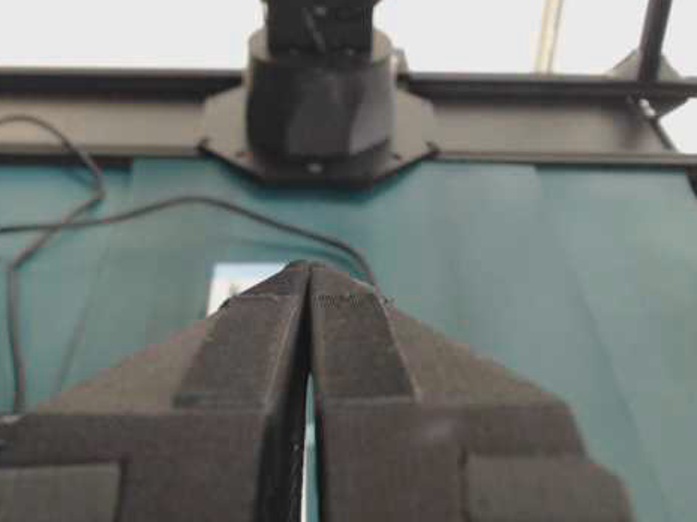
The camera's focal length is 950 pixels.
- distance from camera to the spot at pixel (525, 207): 30.1 in
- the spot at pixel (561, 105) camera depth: 37.0 in
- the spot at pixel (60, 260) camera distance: 26.8 in
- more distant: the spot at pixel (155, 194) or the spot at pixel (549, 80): The spot at pixel (549, 80)
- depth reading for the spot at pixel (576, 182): 31.8 in
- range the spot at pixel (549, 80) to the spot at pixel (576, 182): 7.4 in
